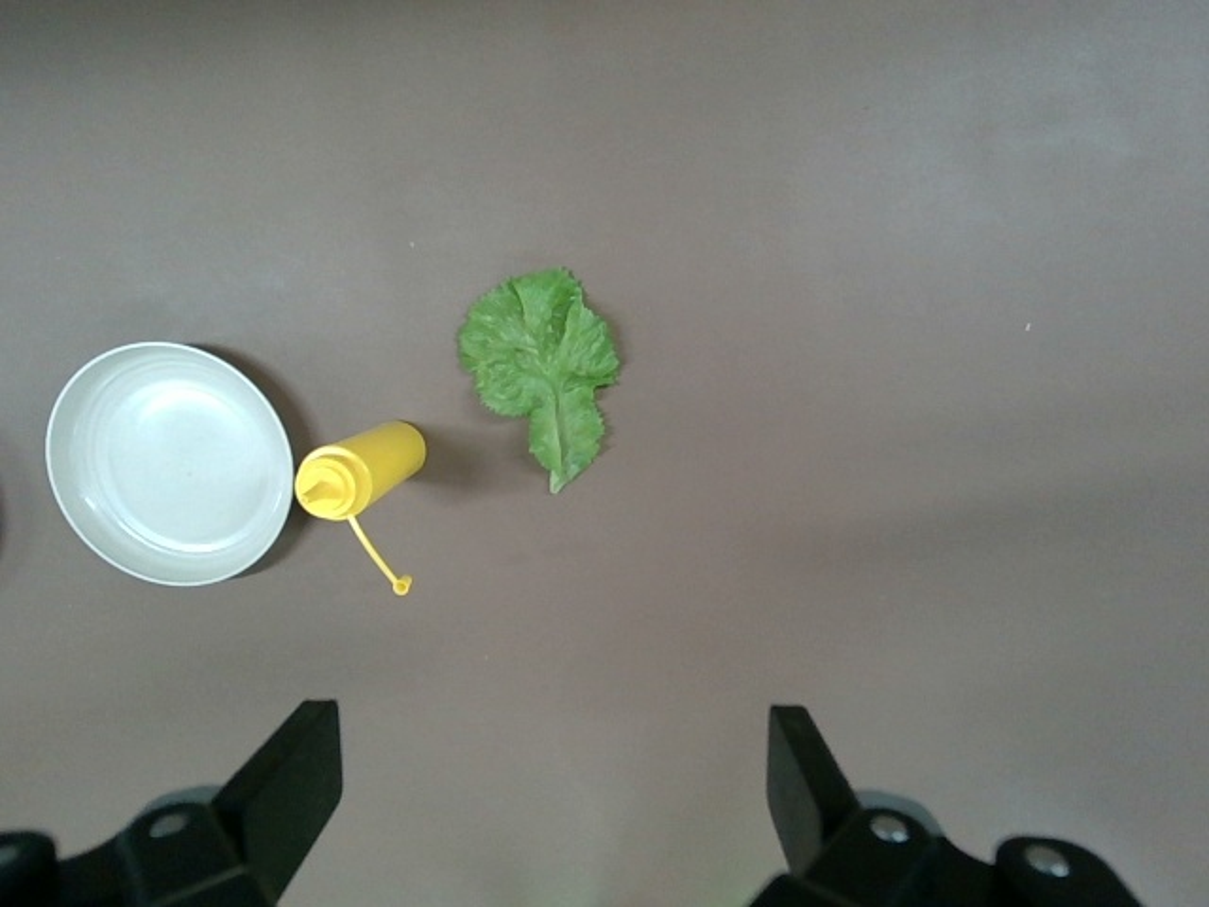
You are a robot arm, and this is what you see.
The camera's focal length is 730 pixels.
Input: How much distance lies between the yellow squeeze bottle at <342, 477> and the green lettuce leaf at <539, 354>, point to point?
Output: Estimated: 184 millimetres.
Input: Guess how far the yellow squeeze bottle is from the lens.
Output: The camera is 459 millimetres from the yellow squeeze bottle.
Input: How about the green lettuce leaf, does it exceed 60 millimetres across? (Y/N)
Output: Y.
